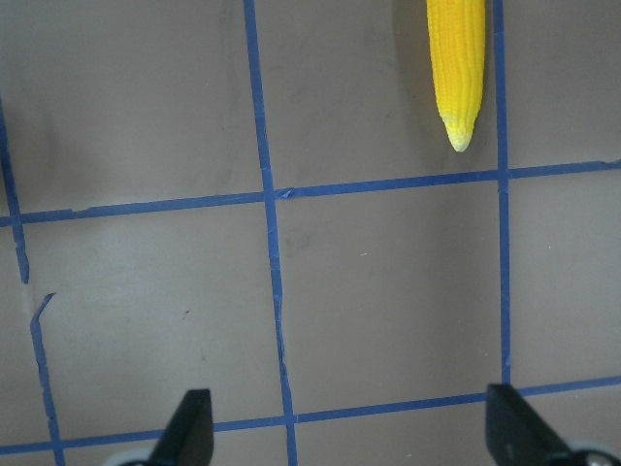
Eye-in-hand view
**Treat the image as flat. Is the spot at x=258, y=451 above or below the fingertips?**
Below.

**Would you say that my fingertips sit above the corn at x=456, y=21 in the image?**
No.

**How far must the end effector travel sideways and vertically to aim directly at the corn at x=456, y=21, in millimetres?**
110 mm right and 216 mm up.

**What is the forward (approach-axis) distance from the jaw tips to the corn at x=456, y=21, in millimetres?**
~251 mm.

